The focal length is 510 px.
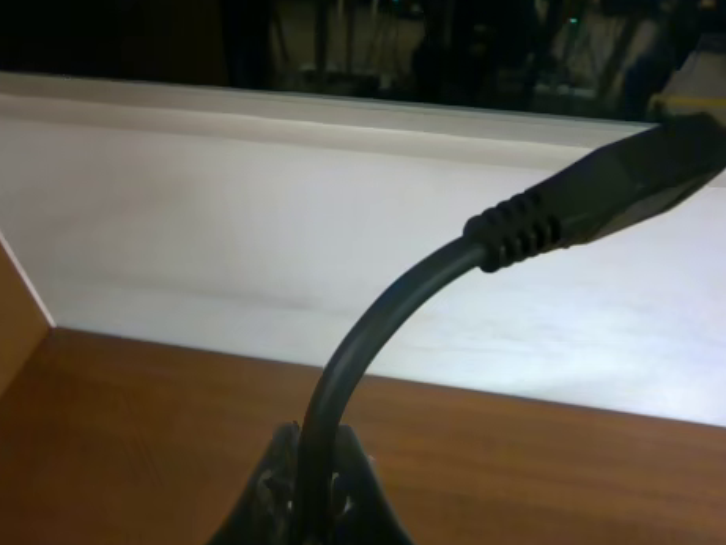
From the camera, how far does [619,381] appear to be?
68.9 centimetres

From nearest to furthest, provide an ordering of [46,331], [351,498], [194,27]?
[351,498], [194,27], [46,331]

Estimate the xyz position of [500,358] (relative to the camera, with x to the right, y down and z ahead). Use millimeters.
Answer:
(178, 112, 685)

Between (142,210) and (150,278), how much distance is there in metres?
0.116

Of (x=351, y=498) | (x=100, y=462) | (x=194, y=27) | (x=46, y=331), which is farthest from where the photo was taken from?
(x=46, y=331)

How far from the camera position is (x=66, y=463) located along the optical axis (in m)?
0.615

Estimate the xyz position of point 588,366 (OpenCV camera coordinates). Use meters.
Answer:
(0.286, 0.120, 0.675)

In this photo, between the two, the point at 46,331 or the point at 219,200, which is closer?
the point at 219,200

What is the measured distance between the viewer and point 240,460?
0.637 metres

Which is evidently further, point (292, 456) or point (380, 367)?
point (380, 367)

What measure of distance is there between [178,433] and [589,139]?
1.928 ft

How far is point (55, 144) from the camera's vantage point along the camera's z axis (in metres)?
0.534

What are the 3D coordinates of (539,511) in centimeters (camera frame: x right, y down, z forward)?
(20.8, 28.4, 62.2)

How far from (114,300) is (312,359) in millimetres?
298

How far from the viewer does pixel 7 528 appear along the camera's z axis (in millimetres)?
555

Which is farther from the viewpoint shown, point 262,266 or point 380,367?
point 380,367

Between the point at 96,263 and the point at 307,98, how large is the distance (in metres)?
0.375

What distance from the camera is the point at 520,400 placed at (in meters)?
0.731

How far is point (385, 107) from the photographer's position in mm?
505

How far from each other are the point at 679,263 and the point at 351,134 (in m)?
0.362

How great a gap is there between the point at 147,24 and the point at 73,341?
0.481 metres

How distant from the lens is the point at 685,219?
1.677 feet

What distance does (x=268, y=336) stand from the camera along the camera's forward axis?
2.352 feet
